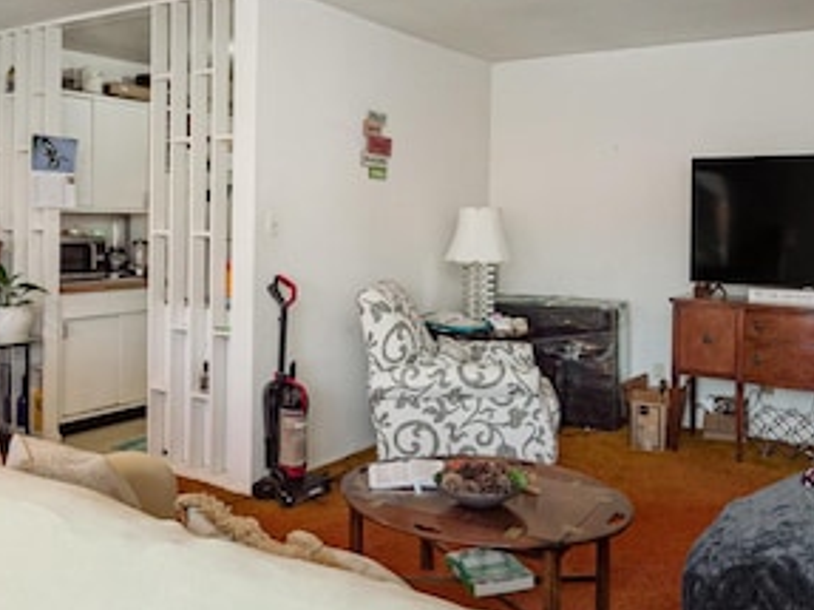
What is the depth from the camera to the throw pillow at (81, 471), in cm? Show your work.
Edge pixels: (7, 448), (134, 490)
Actual span across the line of sight ~ 26.4 cm
Apparent span = sqrt((134 - 7)**2 + (490 - 448)**2) = 134 px
Focal length ~ 860 px
Depth = focal length * actual span / apparent span = 860 * 26.4 / 134 = 169.4 cm
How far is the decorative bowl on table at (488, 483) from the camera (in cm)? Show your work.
Edge pixels: (436, 483), (529, 483)
Actual span across the line of sight ~ 28.4 cm
Apparent span = 529 - 436 = 93 px
Depth = focal length * actual span / apparent span = 860 * 28.4 / 93 = 262.6 cm
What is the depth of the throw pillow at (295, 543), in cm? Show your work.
Edge pixels: (176, 520), (401, 577)
Actual span across the line of sight ~ 38.5 cm
Apparent span = sqrt((401 - 176)**2 + (577 - 520)**2) = 232 px
Depth = focal length * actual span / apparent span = 860 * 38.5 / 232 = 142.7 cm
